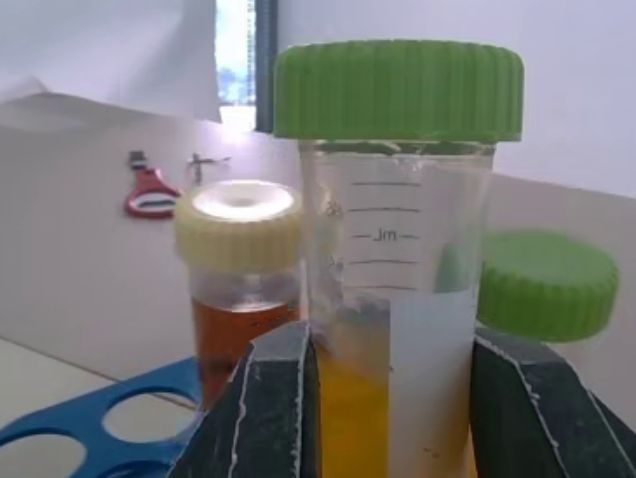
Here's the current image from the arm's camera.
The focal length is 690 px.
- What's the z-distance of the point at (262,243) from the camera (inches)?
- approx. 6.4 in
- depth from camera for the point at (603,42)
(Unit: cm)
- approx. 77.6 cm
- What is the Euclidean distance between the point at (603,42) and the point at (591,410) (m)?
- approx. 0.801 m
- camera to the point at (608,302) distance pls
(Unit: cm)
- approx. 13.8 cm
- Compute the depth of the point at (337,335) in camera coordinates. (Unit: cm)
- approx. 8.9 cm
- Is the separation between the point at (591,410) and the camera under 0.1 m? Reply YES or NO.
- YES
